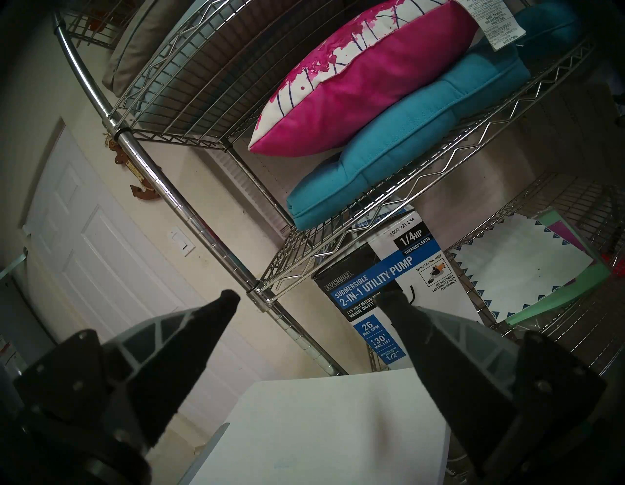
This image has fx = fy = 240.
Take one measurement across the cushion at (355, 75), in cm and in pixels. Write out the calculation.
Real size ≈ 14.3 cm
Endpoints: (328, 37), (381, 112)
Size in the image = √((381 - 328)² + (112 - 37)²) = 92 px
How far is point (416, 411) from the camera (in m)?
0.247
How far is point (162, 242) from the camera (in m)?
0.918
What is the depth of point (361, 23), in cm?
29.9
